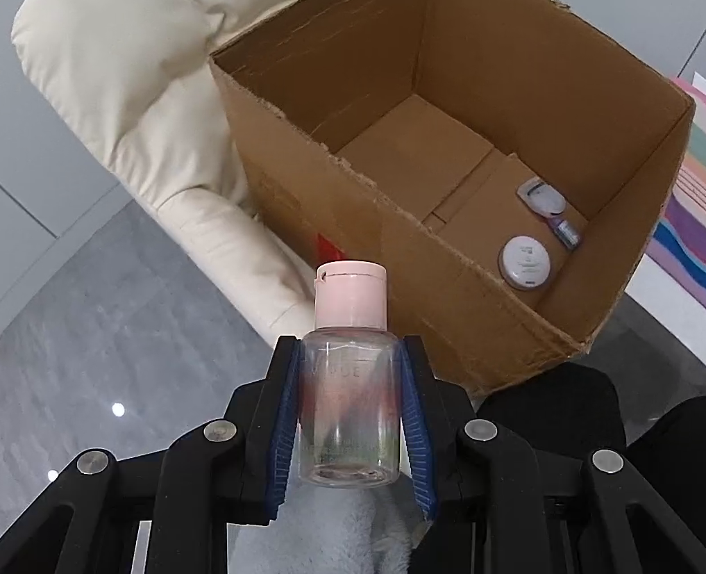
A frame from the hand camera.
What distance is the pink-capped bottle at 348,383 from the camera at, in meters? about 0.109 meters
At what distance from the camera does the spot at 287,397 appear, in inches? about 3.8 inches
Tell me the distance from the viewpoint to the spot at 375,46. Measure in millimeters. about 385 millimeters
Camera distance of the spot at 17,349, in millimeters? about 804 millimeters
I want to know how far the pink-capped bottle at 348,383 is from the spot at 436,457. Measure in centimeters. about 3.7 centimeters
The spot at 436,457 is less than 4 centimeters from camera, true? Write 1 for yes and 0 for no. 0
